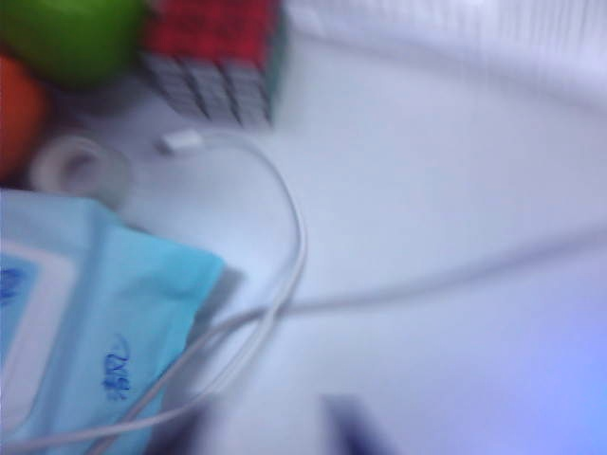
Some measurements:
How much more must the gripper move forward for its fingers to be level with the orange fruit, in metres? 0.15 m
Is the orange fruit on the gripper's right or left side? left
For alignment with the orange fruit, how much vertical motion in the tool frame does the gripper need, in metres? 0.03 m up
